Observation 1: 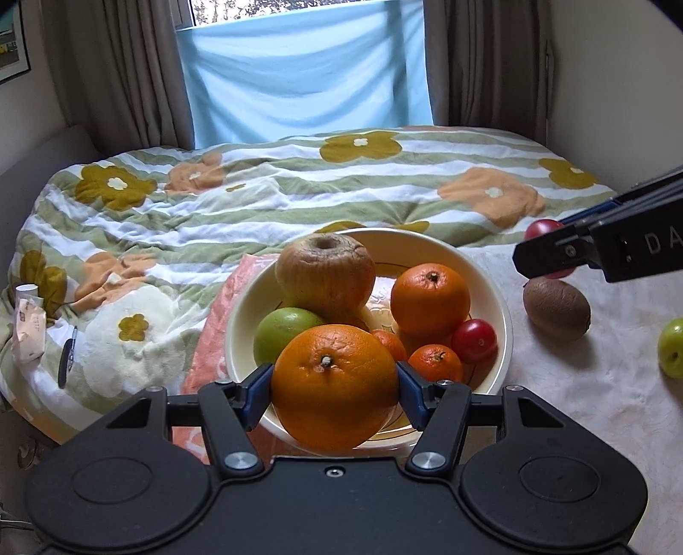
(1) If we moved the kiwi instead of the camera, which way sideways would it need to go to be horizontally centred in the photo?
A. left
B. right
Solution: A.
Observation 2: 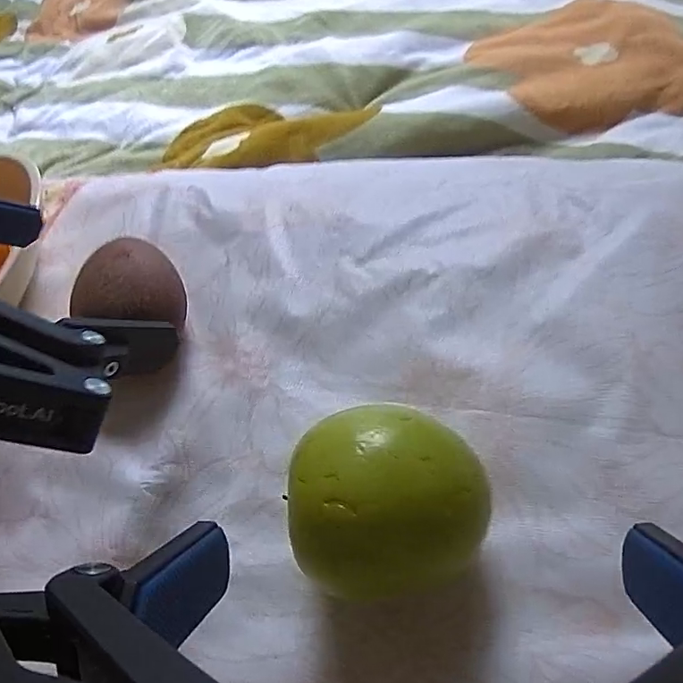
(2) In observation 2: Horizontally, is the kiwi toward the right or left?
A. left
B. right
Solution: A.
